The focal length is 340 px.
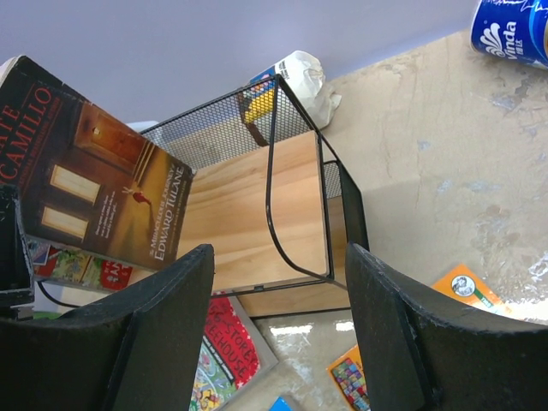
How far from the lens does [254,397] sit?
17.43 inches

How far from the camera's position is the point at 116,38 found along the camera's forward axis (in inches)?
20.49

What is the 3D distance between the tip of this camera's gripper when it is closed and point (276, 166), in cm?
21.2

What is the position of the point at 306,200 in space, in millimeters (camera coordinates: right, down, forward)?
(25, -9, 318)

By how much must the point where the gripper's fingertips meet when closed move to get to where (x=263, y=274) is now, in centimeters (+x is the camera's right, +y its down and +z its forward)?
(-1.5, 4.1, 16.1)

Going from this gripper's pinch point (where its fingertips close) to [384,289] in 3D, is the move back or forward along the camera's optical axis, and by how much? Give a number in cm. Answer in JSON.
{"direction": "back", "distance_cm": 5.7}

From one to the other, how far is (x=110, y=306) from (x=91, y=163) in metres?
0.25

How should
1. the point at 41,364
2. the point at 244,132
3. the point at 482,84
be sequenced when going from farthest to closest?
the point at 482,84 > the point at 244,132 > the point at 41,364

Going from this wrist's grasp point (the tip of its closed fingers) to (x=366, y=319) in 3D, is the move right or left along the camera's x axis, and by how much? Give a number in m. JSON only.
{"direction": "right", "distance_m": 0.030}

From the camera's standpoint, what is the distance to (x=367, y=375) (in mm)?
110

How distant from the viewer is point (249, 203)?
351 millimetres

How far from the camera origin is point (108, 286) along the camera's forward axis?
14.79 inches

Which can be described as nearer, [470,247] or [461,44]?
[470,247]

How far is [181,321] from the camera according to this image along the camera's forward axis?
0.10m

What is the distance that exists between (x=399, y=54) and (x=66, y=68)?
0.56m

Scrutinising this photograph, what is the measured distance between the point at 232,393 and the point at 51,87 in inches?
15.27

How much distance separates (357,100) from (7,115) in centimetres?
45.7

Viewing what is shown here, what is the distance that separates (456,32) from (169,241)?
1.681 ft

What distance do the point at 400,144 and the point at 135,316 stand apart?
0.47 metres

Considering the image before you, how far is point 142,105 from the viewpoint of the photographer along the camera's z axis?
65.9cm

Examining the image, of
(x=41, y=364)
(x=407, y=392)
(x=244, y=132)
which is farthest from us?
(x=244, y=132)

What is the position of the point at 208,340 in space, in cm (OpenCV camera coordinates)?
(-10.1, 18.1, 46.9)

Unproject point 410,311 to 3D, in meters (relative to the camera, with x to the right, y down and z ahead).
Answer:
(0.029, 0.023, 0.076)

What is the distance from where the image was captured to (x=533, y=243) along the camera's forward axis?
0.36m

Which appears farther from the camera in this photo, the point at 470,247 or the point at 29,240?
the point at 470,247

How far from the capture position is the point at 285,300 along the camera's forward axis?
1.508ft

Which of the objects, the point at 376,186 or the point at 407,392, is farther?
the point at 376,186
